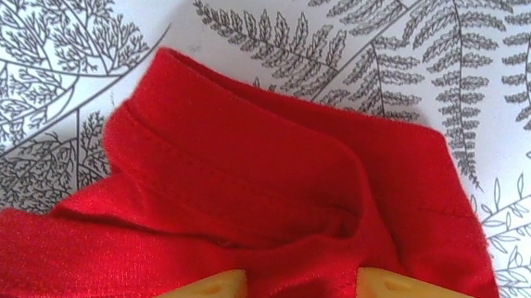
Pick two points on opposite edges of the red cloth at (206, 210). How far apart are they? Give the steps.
Real size ~ 13.4 cm
Edge pixels: (7, 210), (470, 210)
Apparent size = 470 - 7 = 463 px
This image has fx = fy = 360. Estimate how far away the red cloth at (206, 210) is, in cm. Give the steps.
Depth = focal length * real size / apparent size = 360 * 13.4 / 463 = 10.4 cm
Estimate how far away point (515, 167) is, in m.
0.102
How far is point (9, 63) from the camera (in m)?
0.110
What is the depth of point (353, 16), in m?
0.099
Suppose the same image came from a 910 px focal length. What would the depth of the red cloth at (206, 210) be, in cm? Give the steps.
Depth = focal length * real size / apparent size = 910 * 13.4 / 463 = 26.3 cm
